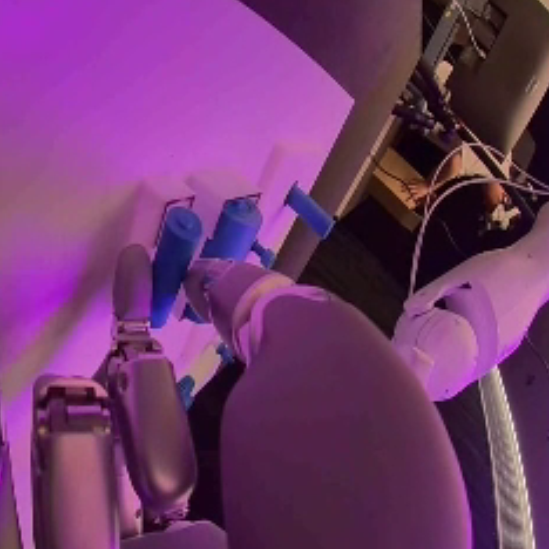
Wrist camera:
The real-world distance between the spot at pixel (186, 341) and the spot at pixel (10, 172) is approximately 217 millimeters.
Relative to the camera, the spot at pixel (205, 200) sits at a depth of 140 millimeters.
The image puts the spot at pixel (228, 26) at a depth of 114 millimeters.
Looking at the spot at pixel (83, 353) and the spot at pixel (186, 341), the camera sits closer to the spot at pixel (83, 353).
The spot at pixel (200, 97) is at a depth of 121 millimeters.
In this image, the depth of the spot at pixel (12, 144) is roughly 60 millimeters.
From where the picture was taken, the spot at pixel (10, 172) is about 63 millimeters away.
